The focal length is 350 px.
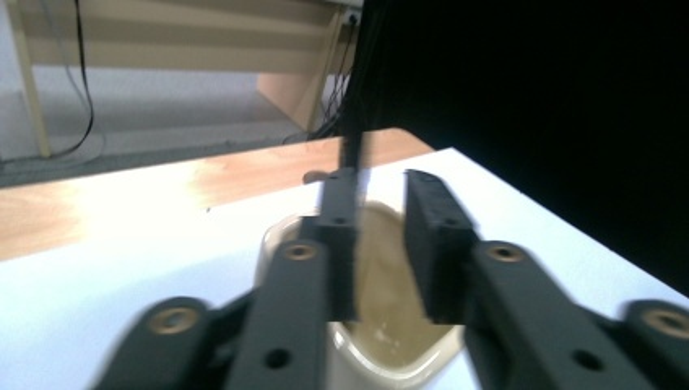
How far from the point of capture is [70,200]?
28.9 centimetres

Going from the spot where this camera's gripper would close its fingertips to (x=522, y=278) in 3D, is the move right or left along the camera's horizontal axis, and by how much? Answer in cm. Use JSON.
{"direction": "right", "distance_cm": 2.3}

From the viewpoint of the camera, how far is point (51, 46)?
1.12m

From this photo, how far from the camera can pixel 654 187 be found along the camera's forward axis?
773mm

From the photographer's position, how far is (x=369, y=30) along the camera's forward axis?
1.38 meters

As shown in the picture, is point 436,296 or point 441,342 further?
point 441,342

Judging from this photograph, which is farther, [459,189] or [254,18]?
[254,18]

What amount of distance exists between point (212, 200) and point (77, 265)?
128 mm

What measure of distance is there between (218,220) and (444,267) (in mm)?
243

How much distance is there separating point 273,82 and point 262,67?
0.58 m

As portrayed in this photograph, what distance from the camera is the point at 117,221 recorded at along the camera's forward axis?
0.28 meters

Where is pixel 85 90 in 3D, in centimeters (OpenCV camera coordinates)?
(-93.3, -37.8, 125.8)

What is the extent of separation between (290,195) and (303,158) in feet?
0.36

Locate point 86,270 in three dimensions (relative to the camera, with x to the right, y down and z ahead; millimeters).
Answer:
(-163, 48, 222)

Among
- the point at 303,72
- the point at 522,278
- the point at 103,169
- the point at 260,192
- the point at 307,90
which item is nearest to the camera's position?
the point at 522,278

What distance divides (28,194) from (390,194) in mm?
327

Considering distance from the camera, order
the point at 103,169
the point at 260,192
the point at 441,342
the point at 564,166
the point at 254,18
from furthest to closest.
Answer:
the point at 254,18 > the point at 103,169 > the point at 564,166 > the point at 260,192 > the point at 441,342

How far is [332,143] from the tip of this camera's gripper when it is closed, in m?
0.40

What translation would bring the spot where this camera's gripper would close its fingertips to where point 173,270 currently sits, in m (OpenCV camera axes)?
(-0.127, 0.049, 0.128)

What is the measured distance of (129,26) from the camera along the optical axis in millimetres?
1201

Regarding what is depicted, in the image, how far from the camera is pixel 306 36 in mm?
1636

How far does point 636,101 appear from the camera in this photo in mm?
779

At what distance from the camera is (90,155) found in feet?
4.55

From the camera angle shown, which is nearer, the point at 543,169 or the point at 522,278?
the point at 522,278

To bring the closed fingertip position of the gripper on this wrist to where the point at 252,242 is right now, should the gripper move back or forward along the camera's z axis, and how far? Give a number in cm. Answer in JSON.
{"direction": "forward", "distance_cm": 16.9}

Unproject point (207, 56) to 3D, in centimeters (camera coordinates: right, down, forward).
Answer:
(-55.7, -56.4, 142.2)

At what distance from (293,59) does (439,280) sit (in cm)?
174.3
